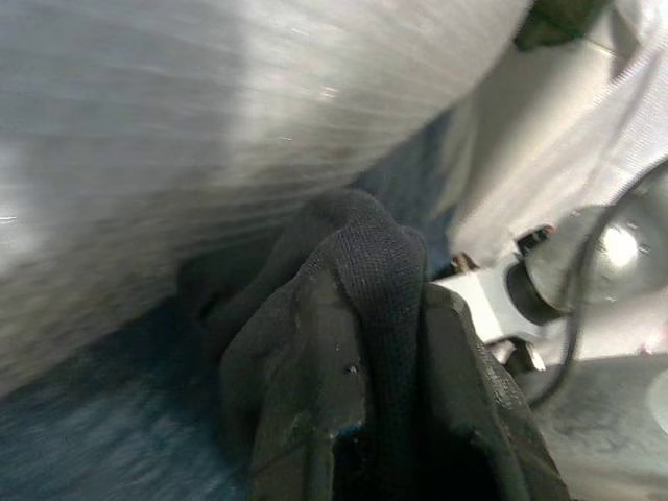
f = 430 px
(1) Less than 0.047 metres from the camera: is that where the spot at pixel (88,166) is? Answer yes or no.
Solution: no
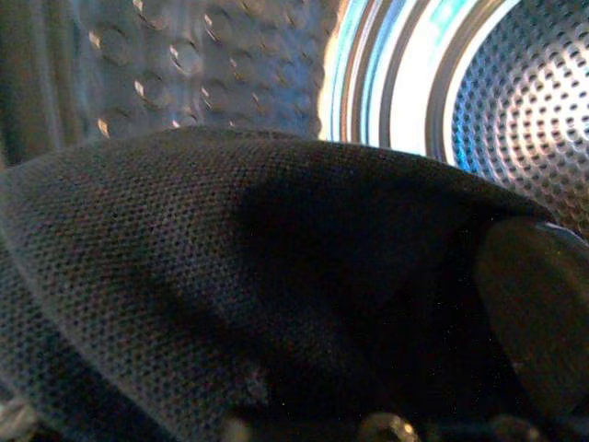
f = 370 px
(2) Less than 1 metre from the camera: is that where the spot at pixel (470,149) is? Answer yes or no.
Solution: yes
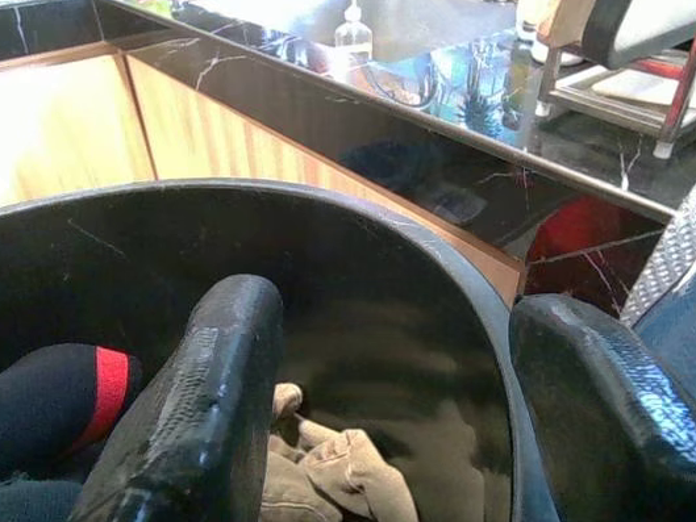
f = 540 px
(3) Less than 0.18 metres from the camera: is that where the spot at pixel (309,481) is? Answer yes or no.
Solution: no
